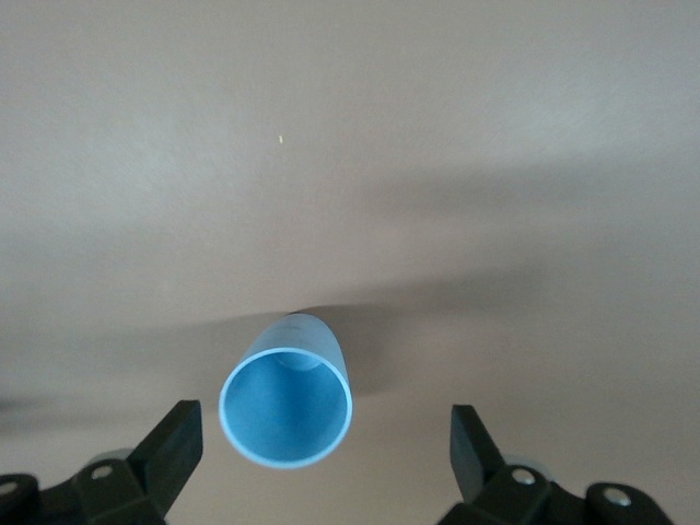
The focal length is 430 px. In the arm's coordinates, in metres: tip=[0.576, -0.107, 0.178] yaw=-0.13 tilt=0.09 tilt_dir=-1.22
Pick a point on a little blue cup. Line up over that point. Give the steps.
Little blue cup: pixel (286, 399)
Where the gripper would land: (331, 306)
Error right in the picture ≈ -0.035 m
Error up in the picture ≈ -0.062 m
Picture right, in the arm's axes = (cos(yaw), sin(yaw)) = (cos(-0.13), sin(-0.13)) = (0.992, -0.130)
Picture up, in the arm's axes = (-sin(yaw), cos(yaw)) = (0.130, 0.992)
Move = error right × picture right + error up × picture up = -0.035 × (0.992, -0.130) + (-0.062) × (0.130, 0.992) = (-0.043, -0.057) m
New position = tip + move = (0.576, -0.107) + (-0.043, -0.057) = (0.533, -0.164) m
Length of the move = √((-0.043)² + (-0.057)²) = 0.071 m
Already lined up (within 0.02 m)? 0.071 ≥ 0.02, so no
